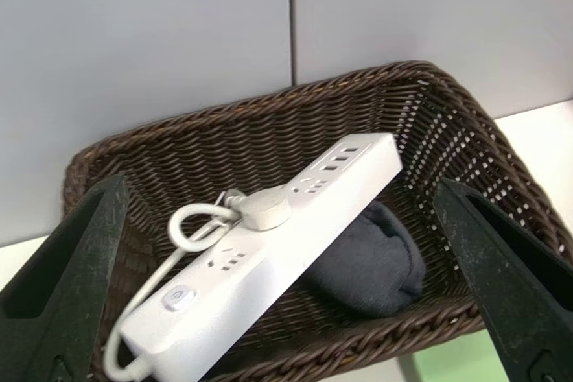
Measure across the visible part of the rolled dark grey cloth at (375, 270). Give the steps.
Real size ≈ 7.0 cm
Endpoints: (343, 304), (410, 234)
Size in the image = √((410 − 343)² + (304 − 234)²) = 97 px
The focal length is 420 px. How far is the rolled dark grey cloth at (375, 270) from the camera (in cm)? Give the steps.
Distance = focal length × real size ÷ size in the image = 420 × 7.0 ÷ 97 = 30.3 cm
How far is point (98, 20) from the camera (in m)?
0.246
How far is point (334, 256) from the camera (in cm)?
29.7
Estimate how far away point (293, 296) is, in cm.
33.5
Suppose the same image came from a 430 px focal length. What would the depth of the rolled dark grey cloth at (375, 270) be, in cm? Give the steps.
Distance = focal length × real size ÷ size in the image = 430 × 7.0 ÷ 97 = 31.0 cm
